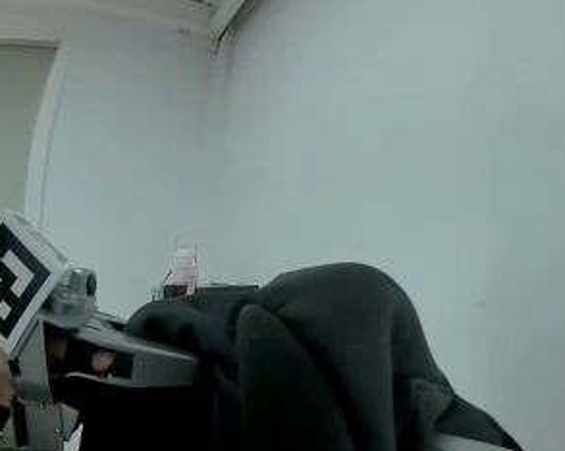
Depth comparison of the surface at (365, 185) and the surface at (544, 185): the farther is the surface at (365, 185).
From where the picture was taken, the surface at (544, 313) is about 33.2 cm away.
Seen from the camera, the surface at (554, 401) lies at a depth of 27.9 cm.
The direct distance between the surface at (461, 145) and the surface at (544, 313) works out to 37.8 cm.
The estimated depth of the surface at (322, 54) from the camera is 103.5 cm.
